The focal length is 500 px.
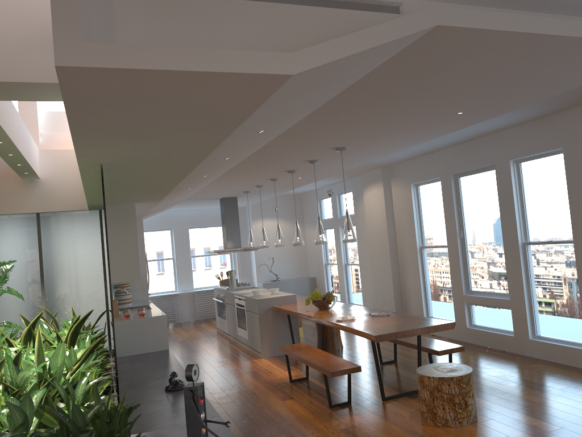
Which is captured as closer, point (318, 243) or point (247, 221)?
point (318, 243)

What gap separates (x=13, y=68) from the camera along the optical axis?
2.69m

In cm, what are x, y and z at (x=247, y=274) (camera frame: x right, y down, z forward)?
(-104, 134, 1204)

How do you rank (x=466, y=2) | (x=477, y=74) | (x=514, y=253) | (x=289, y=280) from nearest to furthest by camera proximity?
1. (x=466, y=2)
2. (x=477, y=74)
3. (x=514, y=253)
4. (x=289, y=280)

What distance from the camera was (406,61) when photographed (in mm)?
2770

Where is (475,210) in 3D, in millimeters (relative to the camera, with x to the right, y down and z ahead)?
(2470, -103, 6750)

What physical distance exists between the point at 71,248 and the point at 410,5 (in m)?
5.74

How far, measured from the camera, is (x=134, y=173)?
13.6 ft

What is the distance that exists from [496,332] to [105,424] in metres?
5.13

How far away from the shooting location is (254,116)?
2.69 meters

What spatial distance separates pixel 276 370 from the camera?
20.8 feet

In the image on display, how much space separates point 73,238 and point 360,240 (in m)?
5.12

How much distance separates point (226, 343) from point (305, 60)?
702 cm

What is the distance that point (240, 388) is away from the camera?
5.71 metres

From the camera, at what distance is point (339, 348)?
7261 mm

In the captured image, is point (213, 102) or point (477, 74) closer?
point (213, 102)

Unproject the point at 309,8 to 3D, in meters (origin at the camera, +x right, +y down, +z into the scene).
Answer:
(0.08, -0.93, 2.23)

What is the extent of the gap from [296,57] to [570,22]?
1.58 m

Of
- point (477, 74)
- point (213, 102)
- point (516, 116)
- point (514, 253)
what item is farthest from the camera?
point (514, 253)

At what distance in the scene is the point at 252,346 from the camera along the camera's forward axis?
752 cm

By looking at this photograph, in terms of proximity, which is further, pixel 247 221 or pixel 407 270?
pixel 247 221

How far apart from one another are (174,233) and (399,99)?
29.0ft

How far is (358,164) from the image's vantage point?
21.7 ft
